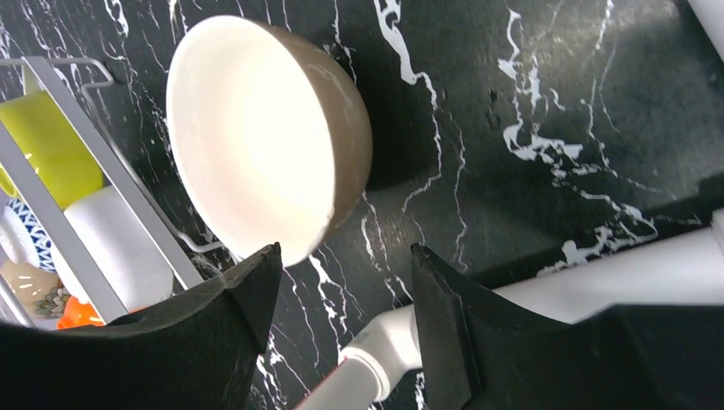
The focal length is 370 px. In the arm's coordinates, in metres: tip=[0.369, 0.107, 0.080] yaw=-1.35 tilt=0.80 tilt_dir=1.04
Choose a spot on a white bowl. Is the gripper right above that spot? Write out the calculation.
White bowl: pixel (270, 131)
Where the gripper would land: (420, 205)
Error right in the picture ~ -0.086 m
Error up in the picture ~ 0.035 m
Picture right, in the arm's axes = (cos(yaw), sin(yaw)) = (cos(-1.35), sin(-1.35)) = (0.219, -0.976)
Picture up, in the arm's axes = (-sin(yaw), cos(yaw)) = (0.976, 0.219)
Move = error right * picture right + error up * picture up = -0.086 * (0.219, -0.976) + 0.035 * (0.976, 0.219) = (0.015, 0.092) m
Goal = tip + move = (0.369, 0.107) + (0.015, 0.092) = (0.384, 0.199) m
Length of the move = sqrt(0.015**2 + 0.092**2) = 0.093 m
Lined up (within 0.02 m)? 0.093 >= 0.02, so no
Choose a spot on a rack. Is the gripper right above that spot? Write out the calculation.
Rack: pixel (41, 79)
Where the gripper would land: (420, 205)
Error right in the picture ~ -0.319 m
Error up in the picture ~ 0.061 m
Picture right, in the arm's axes = (cos(yaw), sin(yaw)) = (cos(-1.35), sin(-1.35)) = (0.219, -0.976)
Picture up, in the arm's axes = (-sin(yaw), cos(yaw)) = (0.976, 0.219)
Move = error right * picture right + error up * picture up = -0.319 * (0.219, -0.976) + 0.061 * (0.976, 0.219) = (-0.010, 0.325) m
Goal = tip + move = (0.369, 0.107) + (-0.010, 0.325) = (0.359, 0.432) m
Length of the move = sqrt((-0.010)**2 + 0.325**2) = 0.325 m
Lined up (within 0.02 m)? 0.325 >= 0.02, so no
